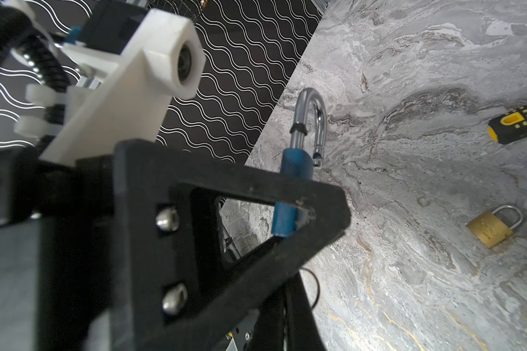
**Depth of the black-and-yellow screwdriver @ (523, 124) from the viewer (cm)?**
20.4 cm.

**What is the true length of the small brass padlock @ (486, 226), not its size in pixels (cm)?**
4.5 cm.

**What distance is the blue padlock @ (299, 163) from the camera at (cm)?**
9.4 cm.

